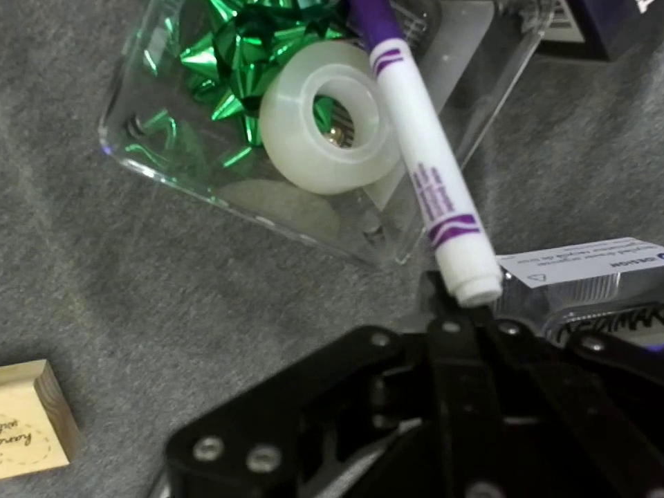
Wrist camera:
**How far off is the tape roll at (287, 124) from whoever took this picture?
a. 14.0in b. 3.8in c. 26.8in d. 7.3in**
d.

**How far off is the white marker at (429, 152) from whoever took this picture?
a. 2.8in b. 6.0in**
b.

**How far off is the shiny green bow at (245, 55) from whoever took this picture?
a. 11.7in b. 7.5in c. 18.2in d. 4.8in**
b.

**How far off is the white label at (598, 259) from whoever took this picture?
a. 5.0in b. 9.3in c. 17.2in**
b.

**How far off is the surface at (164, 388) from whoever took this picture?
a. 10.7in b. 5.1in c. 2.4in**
a.

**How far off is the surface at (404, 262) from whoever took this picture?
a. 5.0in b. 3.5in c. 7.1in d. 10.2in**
d.

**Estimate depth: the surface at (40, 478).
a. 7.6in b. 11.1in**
b.

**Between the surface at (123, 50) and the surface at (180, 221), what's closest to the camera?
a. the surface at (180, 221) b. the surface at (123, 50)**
b.

